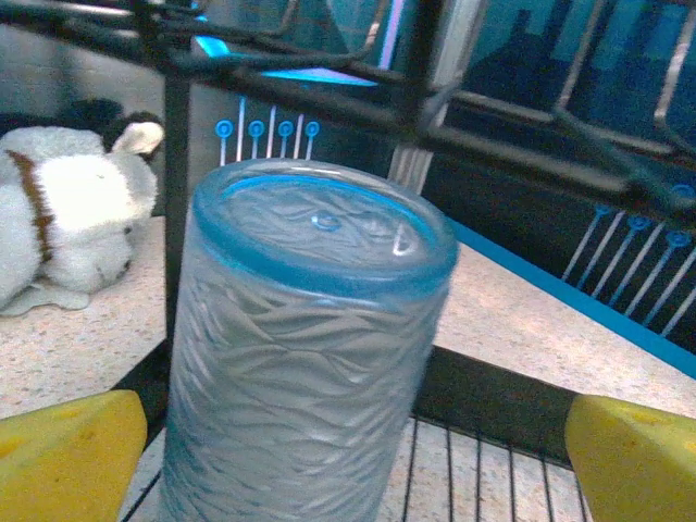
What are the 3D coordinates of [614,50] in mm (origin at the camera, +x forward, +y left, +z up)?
(415, -265, 208)

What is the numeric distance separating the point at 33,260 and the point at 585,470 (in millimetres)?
303

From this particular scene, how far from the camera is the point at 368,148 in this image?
0.570 meters

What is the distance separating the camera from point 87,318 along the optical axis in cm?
28.0

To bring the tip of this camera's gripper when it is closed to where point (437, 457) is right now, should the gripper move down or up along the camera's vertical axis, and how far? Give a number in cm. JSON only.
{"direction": "down", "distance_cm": 7.9}

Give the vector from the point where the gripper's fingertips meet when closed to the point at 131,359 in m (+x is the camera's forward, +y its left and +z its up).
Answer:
(0.165, 0.134, -0.026)

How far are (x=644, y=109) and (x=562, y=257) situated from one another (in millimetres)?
171

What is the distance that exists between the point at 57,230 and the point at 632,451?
306 mm

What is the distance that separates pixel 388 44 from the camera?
0.501m

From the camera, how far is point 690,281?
1.336 ft

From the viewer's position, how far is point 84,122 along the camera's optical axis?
0.338 m

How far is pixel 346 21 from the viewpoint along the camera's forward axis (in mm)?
451

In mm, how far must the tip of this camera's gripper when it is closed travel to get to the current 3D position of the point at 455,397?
170

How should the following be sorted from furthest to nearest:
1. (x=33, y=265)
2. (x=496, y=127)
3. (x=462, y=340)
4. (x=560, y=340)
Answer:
(x=496, y=127) → (x=560, y=340) → (x=462, y=340) → (x=33, y=265)

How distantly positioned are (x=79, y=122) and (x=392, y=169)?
0.396 m

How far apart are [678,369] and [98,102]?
1.884 feet

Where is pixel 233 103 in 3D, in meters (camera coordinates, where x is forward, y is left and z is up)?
(0.416, 0.113, 0.154)

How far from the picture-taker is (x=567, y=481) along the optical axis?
0.808 feet

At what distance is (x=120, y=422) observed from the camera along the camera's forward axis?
0.278ft

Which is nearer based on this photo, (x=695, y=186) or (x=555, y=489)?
(x=555, y=489)

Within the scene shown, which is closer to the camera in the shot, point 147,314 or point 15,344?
point 15,344

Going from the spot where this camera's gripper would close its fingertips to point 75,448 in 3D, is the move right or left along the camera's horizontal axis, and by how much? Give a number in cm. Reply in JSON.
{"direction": "left", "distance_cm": 4.8}

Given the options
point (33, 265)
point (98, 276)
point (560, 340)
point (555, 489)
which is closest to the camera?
point (555, 489)

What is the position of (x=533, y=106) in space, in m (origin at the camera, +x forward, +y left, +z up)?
(0.484, -0.214, 0.178)

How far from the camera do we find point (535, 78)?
1.562 feet

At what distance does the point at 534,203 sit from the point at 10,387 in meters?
0.511

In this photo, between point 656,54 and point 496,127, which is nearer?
point 656,54
